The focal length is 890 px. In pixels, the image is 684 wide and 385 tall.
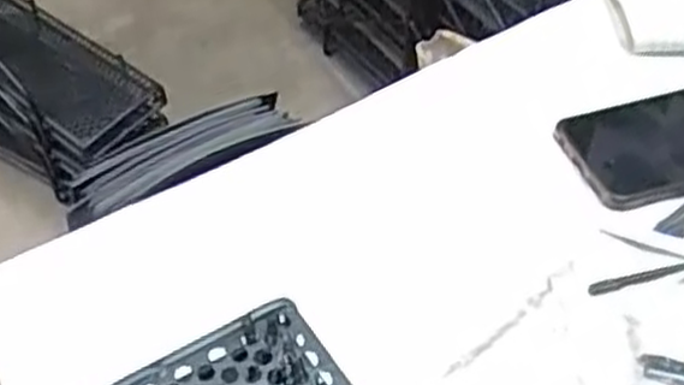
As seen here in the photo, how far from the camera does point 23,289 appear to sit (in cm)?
52.5

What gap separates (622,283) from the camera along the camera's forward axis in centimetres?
54.2

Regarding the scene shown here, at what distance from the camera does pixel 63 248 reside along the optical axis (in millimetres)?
535

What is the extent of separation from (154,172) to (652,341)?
30.7 centimetres

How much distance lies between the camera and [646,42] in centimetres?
67.9

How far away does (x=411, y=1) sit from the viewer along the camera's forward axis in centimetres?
140.2

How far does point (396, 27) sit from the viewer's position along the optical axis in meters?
1.457

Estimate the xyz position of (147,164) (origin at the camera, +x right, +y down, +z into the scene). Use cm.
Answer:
(-12.9, -1.9, 57.9)

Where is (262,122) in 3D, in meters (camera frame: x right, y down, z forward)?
(-0.055, -0.049, 0.606)

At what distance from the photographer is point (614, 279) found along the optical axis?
21.40 inches

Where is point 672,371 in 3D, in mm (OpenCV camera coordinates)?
(171, 92, 504)

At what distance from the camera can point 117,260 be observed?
0.560m

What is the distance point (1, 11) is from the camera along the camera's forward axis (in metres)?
1.296
